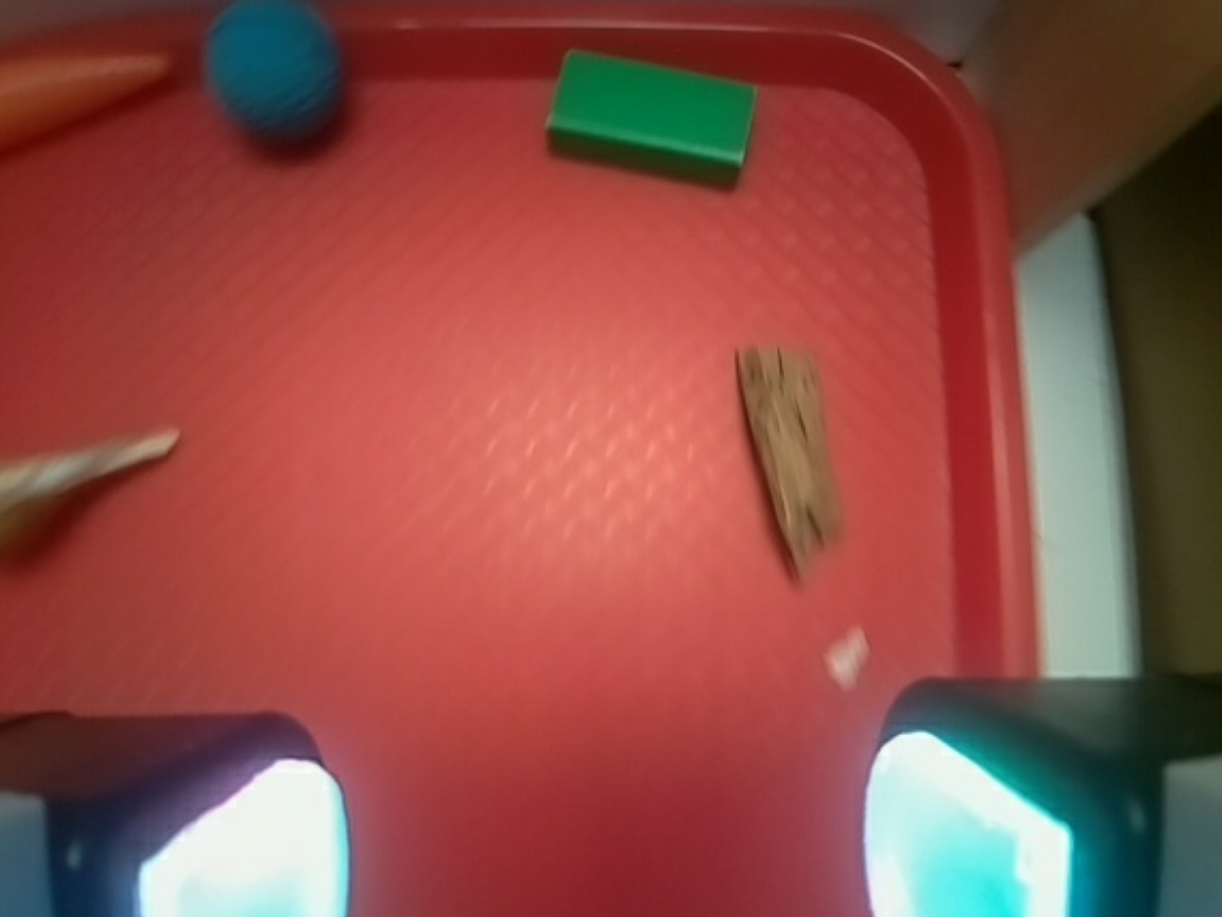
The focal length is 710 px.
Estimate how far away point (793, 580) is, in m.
0.20
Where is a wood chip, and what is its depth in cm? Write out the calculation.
Position in the image: (778, 379)
Edge pixels: (774, 349), (809, 560)
Size in pixels = sqrt((809 - 774)**2 + (560 - 349)**2) = 214 px
True size ~ 6.0 cm
Depth = focal length * true size / size in pixels = 710 * 6.0 / 214 = 19.9 cm
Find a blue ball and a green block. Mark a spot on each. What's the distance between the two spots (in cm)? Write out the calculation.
Blue ball: at (273, 63), depth ~ 19.6 cm
Green block: at (630, 114), depth ~ 20.9 cm
Gap in the image plane ~ 10.4 cm
Depth gap = 20.9 - 19.6 = 1.3 cm
Straight-line distance = sqrt(gap in the image plane**2 + depth gap**2) = sqrt(10.4**2 + 1.3**2) = 10.5 cm
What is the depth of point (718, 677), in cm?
19.7
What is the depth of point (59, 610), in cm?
20.4
